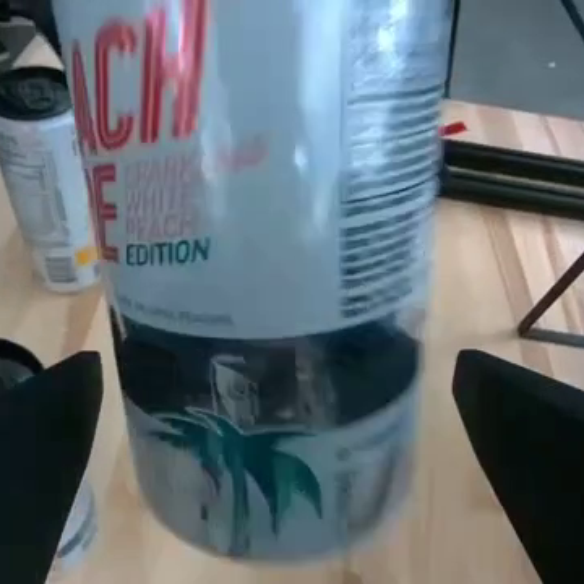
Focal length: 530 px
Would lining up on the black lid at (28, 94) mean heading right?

No.

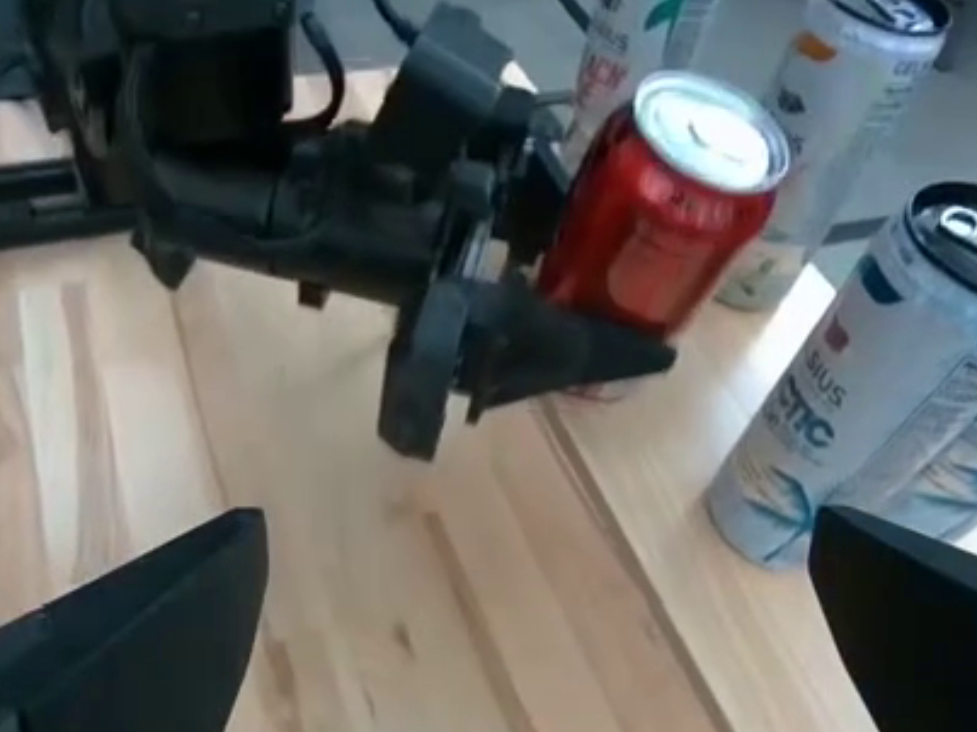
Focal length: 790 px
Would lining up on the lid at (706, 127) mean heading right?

Yes.

